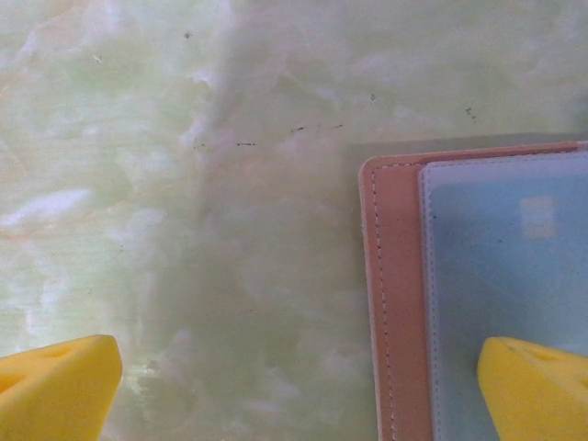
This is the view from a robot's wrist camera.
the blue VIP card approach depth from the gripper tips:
1.5 centimeters
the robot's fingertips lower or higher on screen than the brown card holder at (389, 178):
lower
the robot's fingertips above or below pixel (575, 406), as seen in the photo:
above
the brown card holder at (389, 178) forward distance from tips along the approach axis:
2.6 centimeters
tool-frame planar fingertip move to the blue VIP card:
5.4 centimeters to the right, 2.7 centimeters up
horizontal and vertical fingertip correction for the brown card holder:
2.5 centimeters to the right, 3.3 centimeters up
